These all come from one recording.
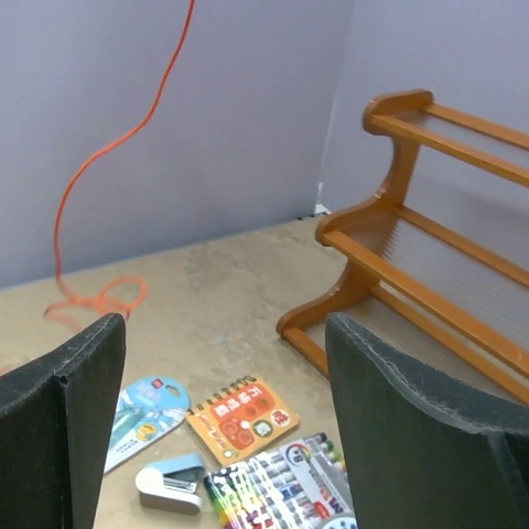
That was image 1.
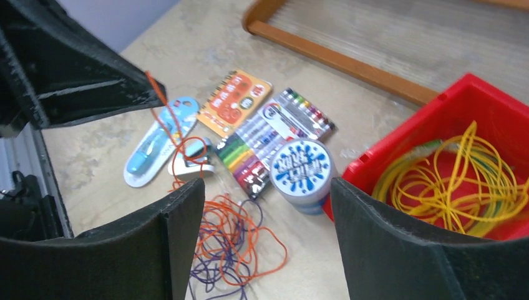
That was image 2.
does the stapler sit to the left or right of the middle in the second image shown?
left
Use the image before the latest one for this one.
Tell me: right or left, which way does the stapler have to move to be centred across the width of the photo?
right
